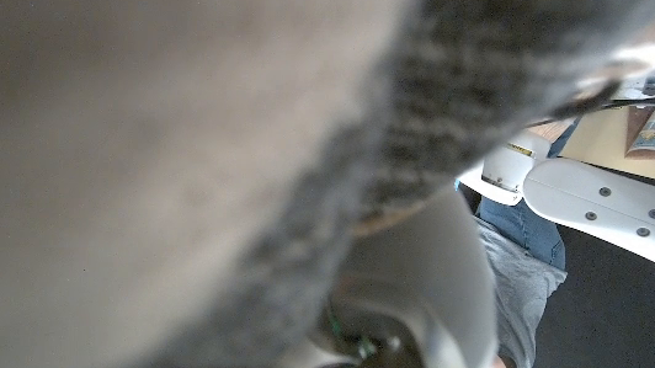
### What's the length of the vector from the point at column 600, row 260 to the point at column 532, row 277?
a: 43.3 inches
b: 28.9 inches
b

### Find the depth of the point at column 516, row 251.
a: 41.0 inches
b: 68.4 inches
a

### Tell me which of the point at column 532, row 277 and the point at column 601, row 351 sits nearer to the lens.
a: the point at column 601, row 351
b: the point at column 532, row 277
b

